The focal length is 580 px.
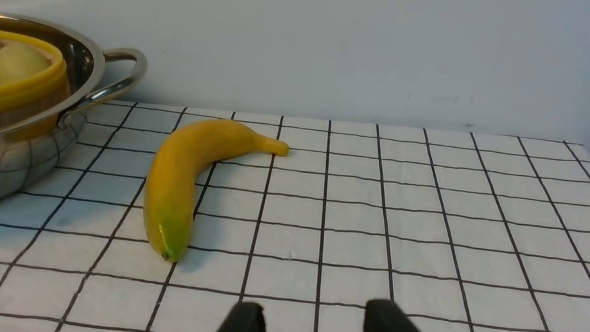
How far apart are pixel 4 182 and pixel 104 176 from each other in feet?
0.262

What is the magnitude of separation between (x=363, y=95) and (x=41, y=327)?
37.4cm

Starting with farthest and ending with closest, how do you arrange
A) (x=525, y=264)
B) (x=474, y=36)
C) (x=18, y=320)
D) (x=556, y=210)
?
1. (x=474, y=36)
2. (x=556, y=210)
3. (x=525, y=264)
4. (x=18, y=320)

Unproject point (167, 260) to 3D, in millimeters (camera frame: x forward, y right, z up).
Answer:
(388, -86, -63)

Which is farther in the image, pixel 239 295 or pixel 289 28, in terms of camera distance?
pixel 289 28

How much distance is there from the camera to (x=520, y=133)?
1.982 ft

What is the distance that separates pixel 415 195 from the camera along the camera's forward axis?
1.593 ft

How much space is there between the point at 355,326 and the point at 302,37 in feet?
1.008

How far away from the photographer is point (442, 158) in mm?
548

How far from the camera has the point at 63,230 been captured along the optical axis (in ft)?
1.342

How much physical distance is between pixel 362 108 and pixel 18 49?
0.318 metres

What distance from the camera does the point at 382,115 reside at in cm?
60.1

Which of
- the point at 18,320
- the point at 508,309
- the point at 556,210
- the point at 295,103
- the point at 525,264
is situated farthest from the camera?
the point at 295,103

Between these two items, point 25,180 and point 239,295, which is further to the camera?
point 25,180

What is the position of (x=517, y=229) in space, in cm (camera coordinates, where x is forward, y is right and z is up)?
(45.5, 17.4, -5.0)

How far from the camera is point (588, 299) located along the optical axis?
1.277ft

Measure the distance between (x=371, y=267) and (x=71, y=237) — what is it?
20.8 centimetres

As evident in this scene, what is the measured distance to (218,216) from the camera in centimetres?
43.7

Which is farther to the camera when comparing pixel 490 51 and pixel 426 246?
pixel 490 51

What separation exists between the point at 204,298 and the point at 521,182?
312 mm

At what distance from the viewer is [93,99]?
431mm

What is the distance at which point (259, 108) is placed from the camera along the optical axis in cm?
60.4

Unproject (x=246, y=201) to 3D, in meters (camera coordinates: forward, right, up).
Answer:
(0.457, -0.038, -0.028)
